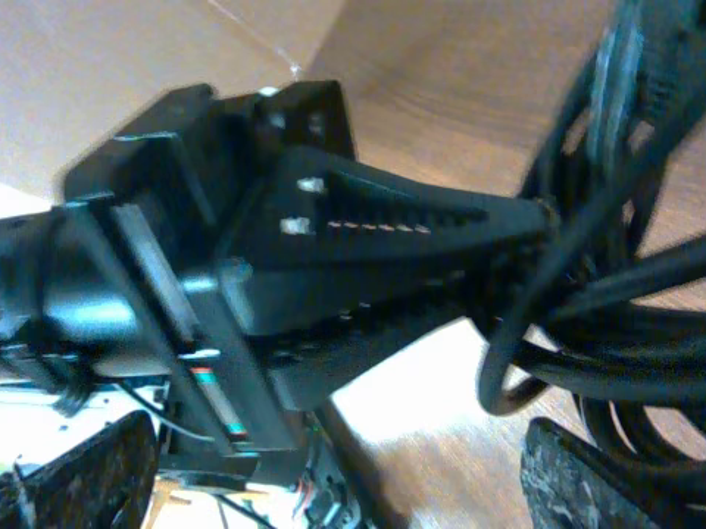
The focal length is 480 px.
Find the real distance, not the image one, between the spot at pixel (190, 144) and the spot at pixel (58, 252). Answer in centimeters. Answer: 5.1 centimeters
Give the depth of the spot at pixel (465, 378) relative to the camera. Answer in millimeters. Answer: 383 millimeters
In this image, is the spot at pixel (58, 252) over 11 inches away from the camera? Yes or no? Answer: no
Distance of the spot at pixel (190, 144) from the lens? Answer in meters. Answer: 0.110 meters
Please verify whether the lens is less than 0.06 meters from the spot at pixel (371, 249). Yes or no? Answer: no
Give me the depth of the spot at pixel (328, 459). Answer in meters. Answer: 0.422 meters
